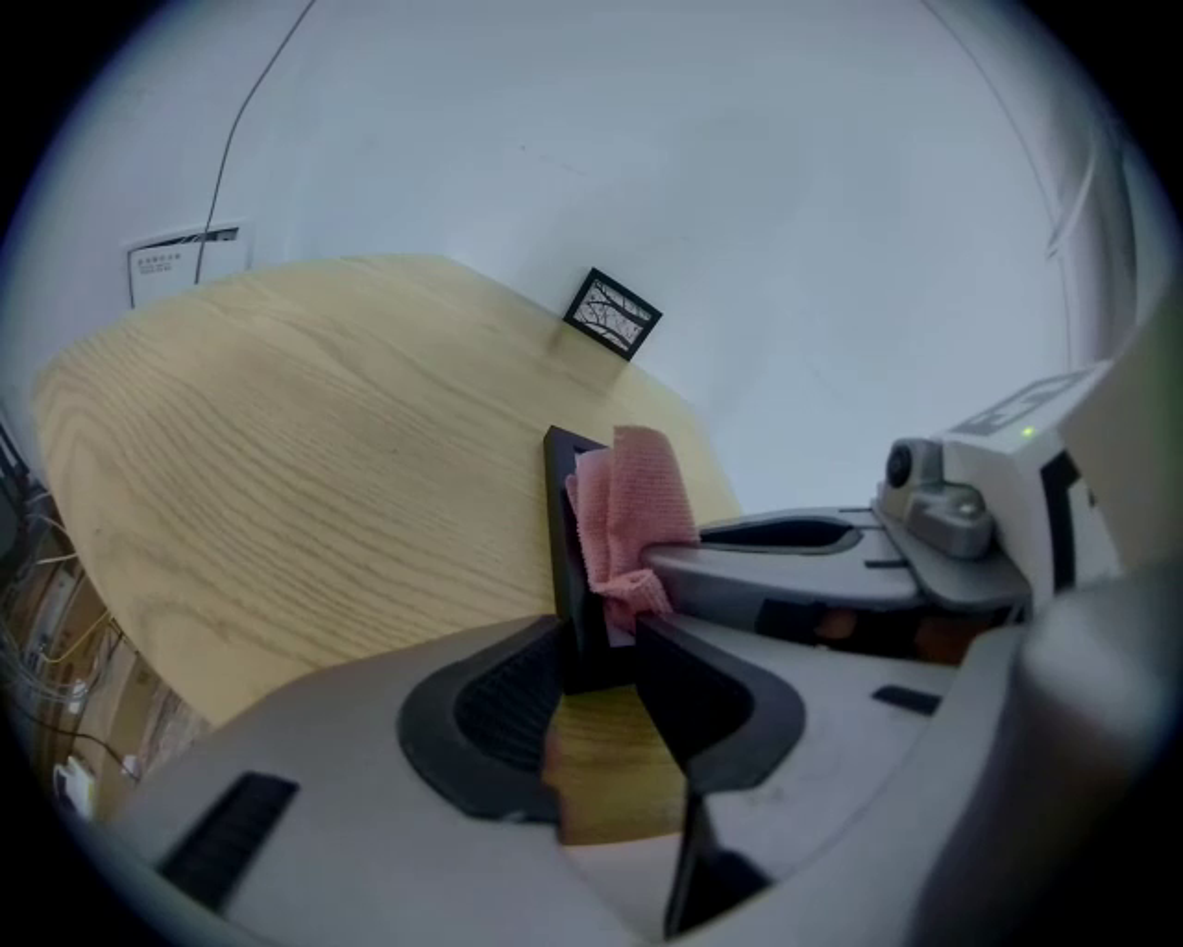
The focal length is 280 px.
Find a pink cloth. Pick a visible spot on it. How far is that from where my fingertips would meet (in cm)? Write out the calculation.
Where the fingertips would meet: at (611, 602), depth ≈ 11.0 cm
Pink cloth: at (625, 494), depth ≈ 12.1 cm
Forward = object depth - fingertip depth = 12.1 - 11.0 = 1.1 cm
Right of the fingertips ≈ 0.7 cm
Down from the fingertips ≈ -4.4 cm
Straight-line distance = √(forward² + right² + down²) = √(1.1² + 0.7² + (-4.4)²) = 4.6 cm
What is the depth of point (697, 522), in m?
0.235
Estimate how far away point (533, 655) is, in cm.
7.5
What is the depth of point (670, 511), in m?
0.118
